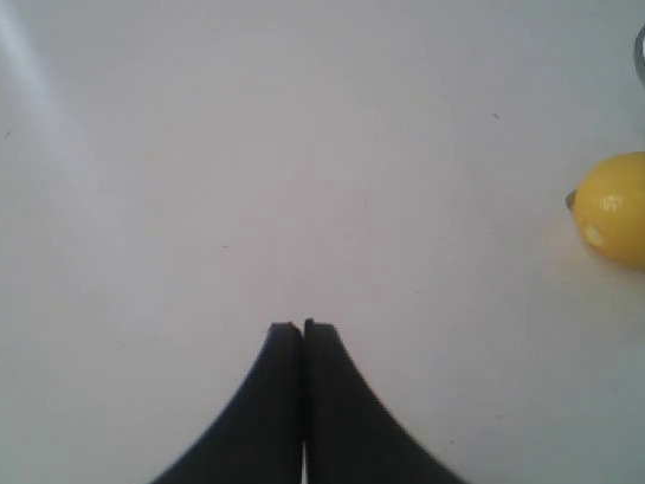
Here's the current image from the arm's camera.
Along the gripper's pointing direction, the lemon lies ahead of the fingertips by 0.146 m.
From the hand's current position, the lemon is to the right.
